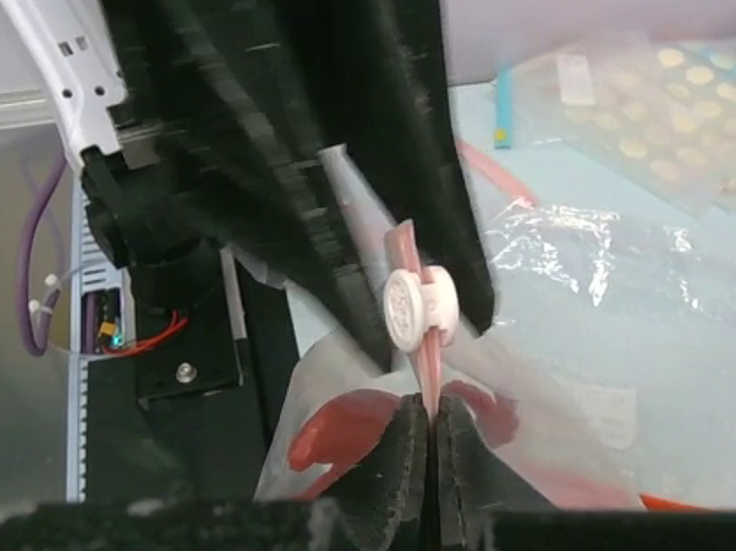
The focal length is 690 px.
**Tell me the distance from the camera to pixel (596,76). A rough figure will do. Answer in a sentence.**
The photo places pixel (596,76) at a depth of 747 millimeters.

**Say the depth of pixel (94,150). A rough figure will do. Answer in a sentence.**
The estimated depth of pixel (94,150) from the camera is 441 millimeters.

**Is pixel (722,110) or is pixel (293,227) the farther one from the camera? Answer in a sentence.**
Depth comparison of pixel (722,110) and pixel (293,227): the farther is pixel (722,110).

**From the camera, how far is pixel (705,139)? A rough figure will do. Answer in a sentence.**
Pixel (705,139) sits 683 millimeters from the camera.

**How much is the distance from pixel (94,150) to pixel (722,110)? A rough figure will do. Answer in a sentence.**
The vector from pixel (94,150) to pixel (722,110) has a length of 620 millimeters.

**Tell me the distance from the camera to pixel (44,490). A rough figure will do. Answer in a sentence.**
Relative to the camera, pixel (44,490) sits at a depth of 460 millimeters.

